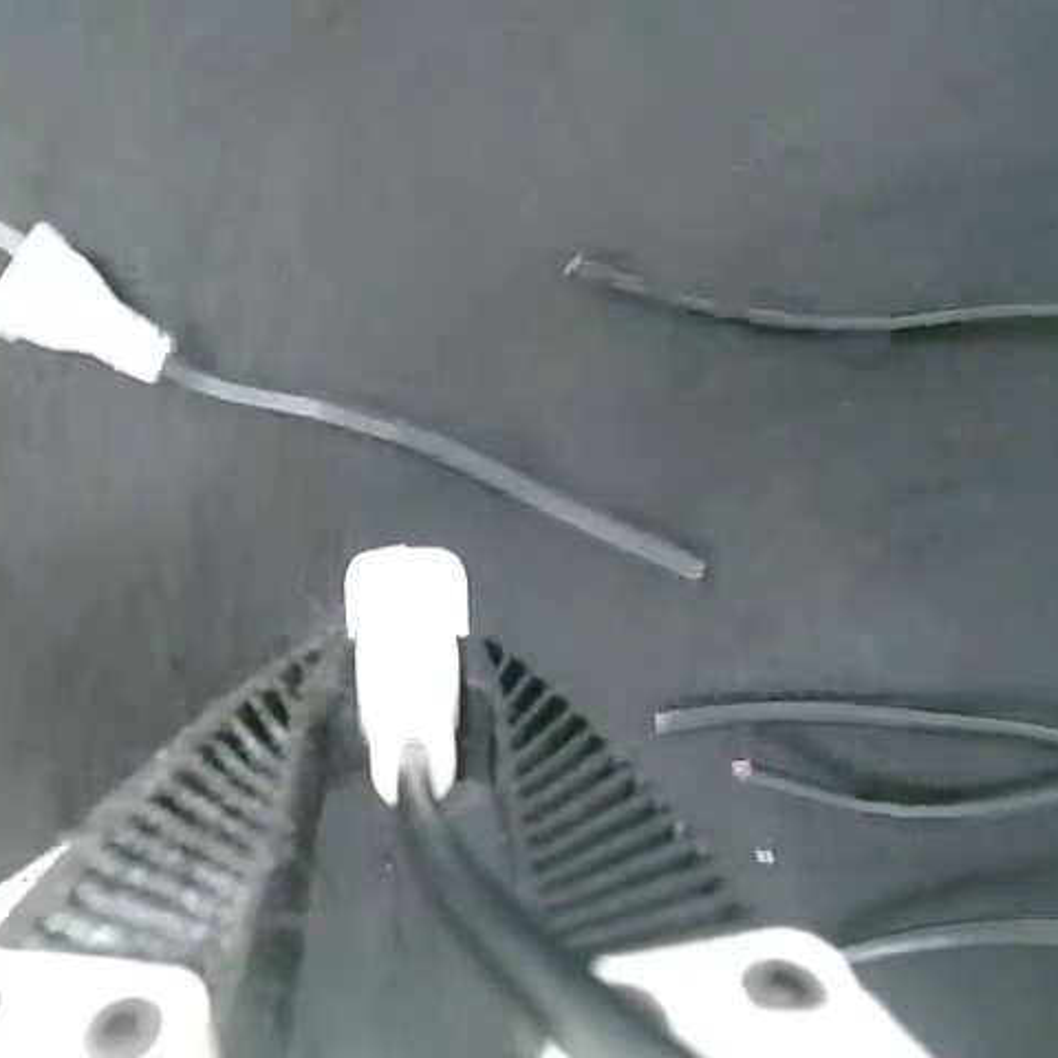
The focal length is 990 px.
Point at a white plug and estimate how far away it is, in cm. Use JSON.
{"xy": [406, 602], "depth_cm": 12.7}
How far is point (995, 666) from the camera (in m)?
0.21
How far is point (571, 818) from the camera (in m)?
0.10
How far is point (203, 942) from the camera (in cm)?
8.2
